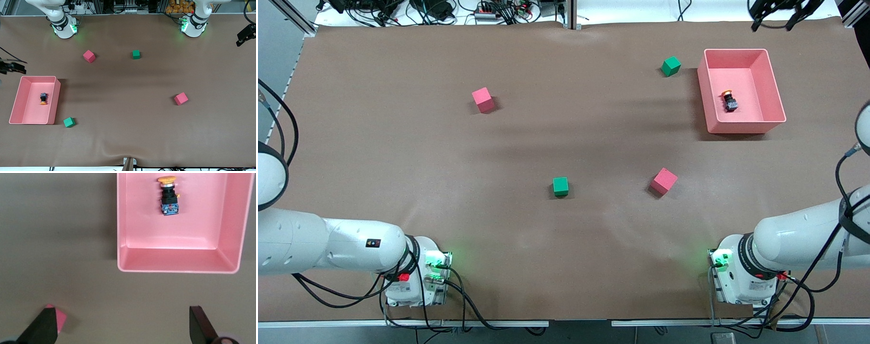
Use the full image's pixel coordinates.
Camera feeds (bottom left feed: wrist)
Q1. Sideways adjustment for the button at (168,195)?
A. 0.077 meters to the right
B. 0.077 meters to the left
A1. A. 0.077 meters to the right

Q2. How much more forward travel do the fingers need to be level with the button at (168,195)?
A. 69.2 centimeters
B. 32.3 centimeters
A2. B. 32.3 centimeters

